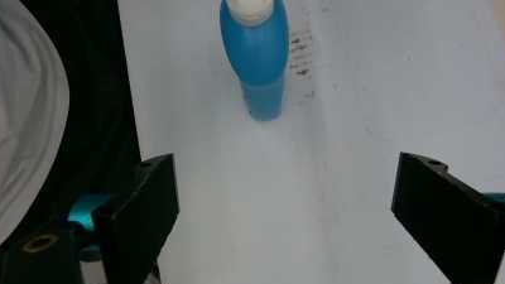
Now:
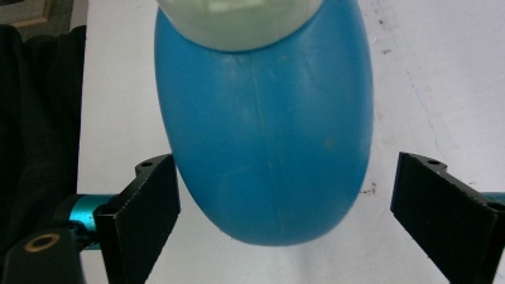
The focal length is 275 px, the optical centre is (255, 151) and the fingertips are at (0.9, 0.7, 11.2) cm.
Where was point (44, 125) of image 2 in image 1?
[103, 62]
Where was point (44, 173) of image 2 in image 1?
[111, 94]
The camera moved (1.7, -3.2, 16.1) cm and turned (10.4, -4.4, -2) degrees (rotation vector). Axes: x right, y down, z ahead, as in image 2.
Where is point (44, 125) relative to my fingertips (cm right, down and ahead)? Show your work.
Same point in image 1: (103, 62)
Lens distortion: small
With the camera's turn undone = (103, 62) rotated by (-10.4, 4.4, 2) degrees = (137, 112)
Disparity in x = 137 - 44 = 93 px
Pixels from centre = 137 - 255 = -118 px
Depth = (focal length * move right - pixels from centre * move ahead) / disparity = (275 * 1.7 - (-118) * 16.1) / 93 = (467.5 - (-1899.8)) / 93 = 2367.3 / 93 = 25.5 cm
Right of the camera: about -19.8 cm
Down from the camera: about -2.4 cm
Offset = (right, down, depth) - fingertips = (-19.8, -2.4, 25.5) - (0.9, 0.7, 11.2) = (-20.7, -3.1, 14.3) cm
Between the fingers? no
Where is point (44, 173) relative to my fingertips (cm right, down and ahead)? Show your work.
Same point in image 1: (111, 94)
Lens distortion: small
With the camera's turn undone = (111, 94) rotated by (-10.4, 4.4, 2) degrees = (141, 141)
Disparity in x = 141 - 44 = 97 px
Pixels from centre = 141 - 255 = -114 px
Depth = (focal length * move right - pixels from centre * move ahead) / disparity = (275 * 1.7 - (-114) * 16.1) / 97 = (467.5 - (-1835.4)) / 97 = 2302.9 / 97 = 23.7 cm
Right of the camera: about -18.4 cm
Down from the camera: about 2.0 cm
Offset = (right, down, depth) - fingertips = (-18.4, 2.0, 23.7) - (0.9, 0.7, 11.2) = (-19.3, 1.3, 12.5) cm
Between the fingers? no
